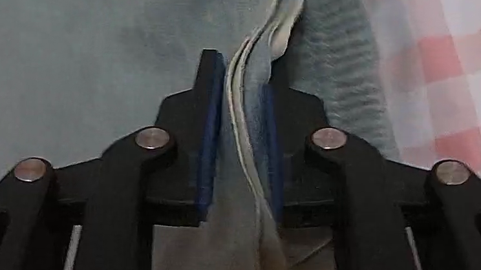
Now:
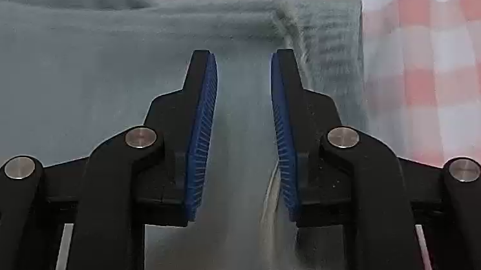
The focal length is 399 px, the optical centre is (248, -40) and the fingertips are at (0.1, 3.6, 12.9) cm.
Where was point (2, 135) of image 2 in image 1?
out of view
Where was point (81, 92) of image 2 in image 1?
[66, 21]
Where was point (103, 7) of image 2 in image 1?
out of view
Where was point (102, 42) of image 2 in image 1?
out of view
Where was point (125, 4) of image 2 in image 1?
out of view
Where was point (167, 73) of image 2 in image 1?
out of view
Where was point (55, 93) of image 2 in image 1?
[42, 29]
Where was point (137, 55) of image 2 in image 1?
out of view
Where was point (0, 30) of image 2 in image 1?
out of view
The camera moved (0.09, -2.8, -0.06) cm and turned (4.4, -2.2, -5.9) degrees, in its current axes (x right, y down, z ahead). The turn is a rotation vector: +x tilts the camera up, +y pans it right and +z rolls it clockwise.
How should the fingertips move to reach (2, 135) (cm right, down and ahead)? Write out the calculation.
In image 1: out of view, so can't triangulate
Estimated depth: about 15.3 cm
Right of the camera: about -11.9 cm
Down from the camera: about 8.5 cm
From the fingertips = (right, down, depth) - fingertips = (-11.9, 8.5, 15.3) - (0.1, 3.6, 12.9) = (-12.0, 4.9, 2.4) cm
Is that point where the fingertips would close? no
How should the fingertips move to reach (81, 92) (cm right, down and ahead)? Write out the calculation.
In image 1: (66, 21)
Lens distortion: too large to triangulate
Estimated depth: about 16.0 cm
Right of the camera: about -7.4 cm
Down from the camera: about 5.9 cm
From the fingertips = (right, down, depth) - fingertips = (-7.4, 5.9, 16.0) - (0.1, 3.6, 12.9) = (-7.5, 2.3, 3.1) cm
Is that point where the fingertips would close? no
